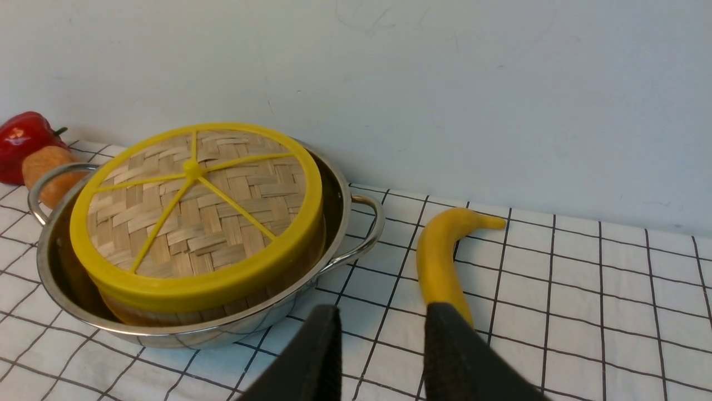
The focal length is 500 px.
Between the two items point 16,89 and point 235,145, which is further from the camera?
point 16,89

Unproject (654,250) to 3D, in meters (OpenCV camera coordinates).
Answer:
(0.302, 0.042, 0.531)

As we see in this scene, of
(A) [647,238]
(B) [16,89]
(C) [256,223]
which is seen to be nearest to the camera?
(C) [256,223]

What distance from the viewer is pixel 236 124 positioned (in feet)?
1.780

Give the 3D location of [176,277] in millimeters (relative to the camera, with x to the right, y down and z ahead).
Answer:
(-149, 52, 395)

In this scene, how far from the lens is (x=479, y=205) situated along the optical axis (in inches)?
23.16

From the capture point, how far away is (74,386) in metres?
0.419

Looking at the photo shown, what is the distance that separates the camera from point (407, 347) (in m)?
0.444

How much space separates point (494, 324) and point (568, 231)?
0.523 feet

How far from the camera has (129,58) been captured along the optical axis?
59.6 centimetres

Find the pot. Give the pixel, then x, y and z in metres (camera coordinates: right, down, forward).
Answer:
(344, 201), at (-0.021, -0.008, 0.481)

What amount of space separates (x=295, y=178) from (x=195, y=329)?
0.536 feet

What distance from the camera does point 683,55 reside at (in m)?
0.439

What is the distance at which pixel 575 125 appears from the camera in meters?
0.505

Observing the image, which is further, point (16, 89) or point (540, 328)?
point (16, 89)

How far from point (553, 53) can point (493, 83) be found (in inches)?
2.39

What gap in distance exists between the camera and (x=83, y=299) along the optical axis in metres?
0.415

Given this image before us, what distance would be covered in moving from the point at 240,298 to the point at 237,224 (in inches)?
2.45
